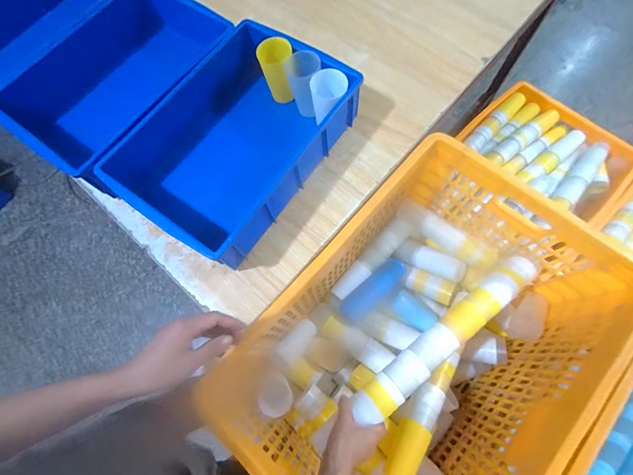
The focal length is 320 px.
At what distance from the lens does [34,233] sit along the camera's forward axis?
1511 mm

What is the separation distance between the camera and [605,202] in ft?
3.32

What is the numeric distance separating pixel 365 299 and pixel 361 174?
0.34m

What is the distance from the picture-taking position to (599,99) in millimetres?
1601

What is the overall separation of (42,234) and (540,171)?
6.779 feet

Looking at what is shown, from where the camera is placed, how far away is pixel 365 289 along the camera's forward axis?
2.666ft

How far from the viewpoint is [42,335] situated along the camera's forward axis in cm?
132.8

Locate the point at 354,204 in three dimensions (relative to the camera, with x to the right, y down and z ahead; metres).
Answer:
(0.070, -0.060, 0.587)

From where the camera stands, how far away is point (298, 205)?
0.59 m

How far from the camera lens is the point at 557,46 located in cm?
171.7

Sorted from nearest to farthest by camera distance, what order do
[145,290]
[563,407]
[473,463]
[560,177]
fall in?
[563,407] → [473,463] → [560,177] → [145,290]

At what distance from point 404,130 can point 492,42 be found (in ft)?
1.08

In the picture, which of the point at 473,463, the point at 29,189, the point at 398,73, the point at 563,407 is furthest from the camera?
the point at 29,189

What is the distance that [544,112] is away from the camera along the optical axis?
114.0cm

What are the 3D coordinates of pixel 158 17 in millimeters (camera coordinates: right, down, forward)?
(-334, -465, 682)

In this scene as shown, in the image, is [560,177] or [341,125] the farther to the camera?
[560,177]

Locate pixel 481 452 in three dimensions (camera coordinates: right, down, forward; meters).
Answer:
(0.304, 0.396, 0.593)

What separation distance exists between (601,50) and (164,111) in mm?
2350

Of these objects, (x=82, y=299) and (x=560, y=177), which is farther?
(x=82, y=299)

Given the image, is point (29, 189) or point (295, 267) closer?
point (295, 267)

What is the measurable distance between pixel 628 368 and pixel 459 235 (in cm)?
37.9

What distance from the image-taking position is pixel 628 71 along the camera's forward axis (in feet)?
5.63

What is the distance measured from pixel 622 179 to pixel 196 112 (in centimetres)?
126.6
